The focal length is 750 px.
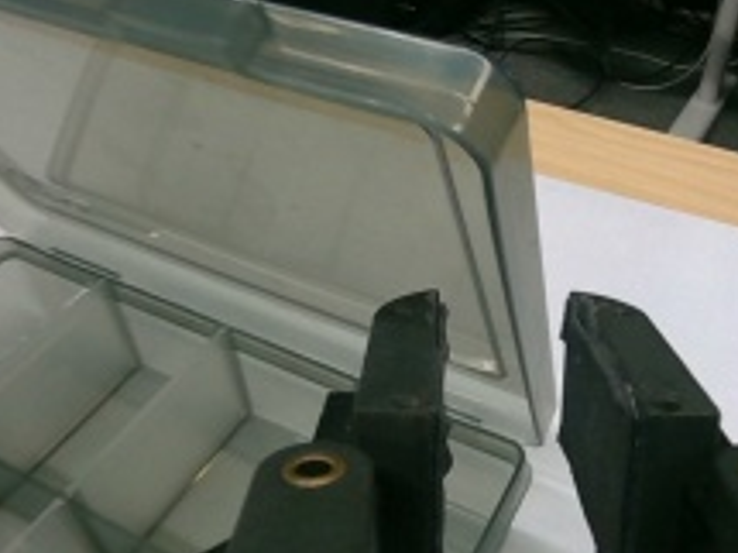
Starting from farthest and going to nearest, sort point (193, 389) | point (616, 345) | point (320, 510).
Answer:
point (193, 389), point (616, 345), point (320, 510)

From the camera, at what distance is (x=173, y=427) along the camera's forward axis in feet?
0.713

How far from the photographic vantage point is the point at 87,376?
25.3 centimetres

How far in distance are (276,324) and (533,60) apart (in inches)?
64.27

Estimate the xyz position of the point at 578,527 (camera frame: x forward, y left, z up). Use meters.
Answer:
(0.212, -0.062, -0.074)

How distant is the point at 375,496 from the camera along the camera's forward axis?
6.6 cm

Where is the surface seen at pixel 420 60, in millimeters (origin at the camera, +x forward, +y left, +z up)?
(74, -5, 21)

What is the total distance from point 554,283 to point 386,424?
23.2 centimetres

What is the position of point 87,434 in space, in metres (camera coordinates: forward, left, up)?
(0.252, 0.092, -0.052)

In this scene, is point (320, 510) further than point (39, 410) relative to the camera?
No

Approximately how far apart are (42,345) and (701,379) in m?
0.214

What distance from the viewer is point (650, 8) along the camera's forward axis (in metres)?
1.782

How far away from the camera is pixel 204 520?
22.3cm

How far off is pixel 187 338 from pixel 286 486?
181 mm

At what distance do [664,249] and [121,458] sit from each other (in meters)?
0.219

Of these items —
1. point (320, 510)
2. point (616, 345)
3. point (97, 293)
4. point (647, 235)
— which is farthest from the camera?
point (647, 235)

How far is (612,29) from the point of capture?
5.724ft

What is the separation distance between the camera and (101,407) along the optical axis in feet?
0.852

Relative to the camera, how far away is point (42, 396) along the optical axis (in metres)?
0.239

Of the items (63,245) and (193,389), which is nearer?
(193,389)

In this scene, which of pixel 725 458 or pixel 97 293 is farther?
pixel 97 293

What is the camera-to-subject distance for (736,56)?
153.3 cm

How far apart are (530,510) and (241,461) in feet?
0.300
